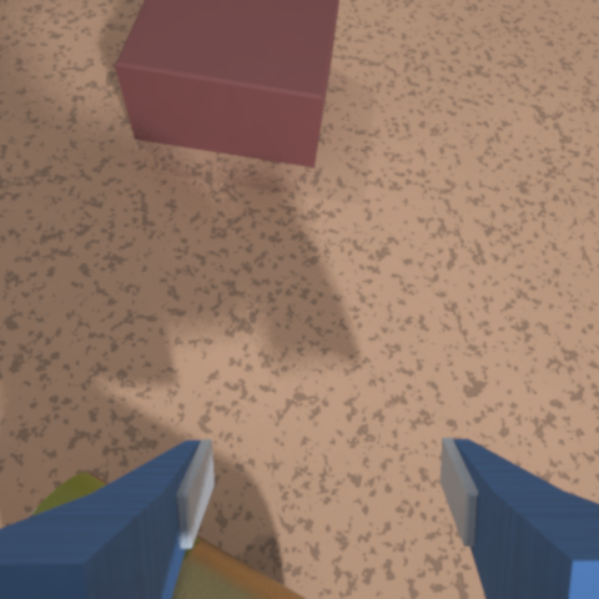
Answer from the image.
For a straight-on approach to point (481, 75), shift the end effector seventy millimetres right and one hundred nine millimetres up.
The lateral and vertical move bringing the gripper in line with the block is thirty-two millimetres left and ninety-seven millimetres up.
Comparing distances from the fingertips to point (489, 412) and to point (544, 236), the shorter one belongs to point (489, 412).
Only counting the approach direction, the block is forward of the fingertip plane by seventy-five millimetres.
